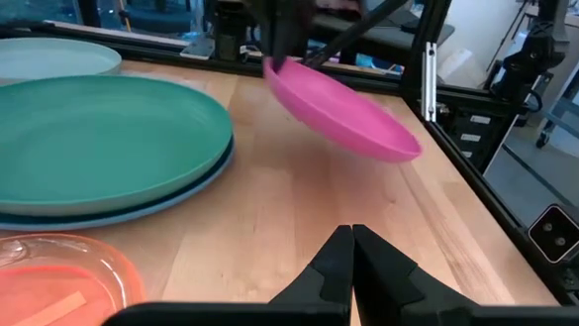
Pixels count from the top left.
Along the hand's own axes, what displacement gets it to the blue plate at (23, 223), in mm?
221 left, then 50 down, then 105 forward

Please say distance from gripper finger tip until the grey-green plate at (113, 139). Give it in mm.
341

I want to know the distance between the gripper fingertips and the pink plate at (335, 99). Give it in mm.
310

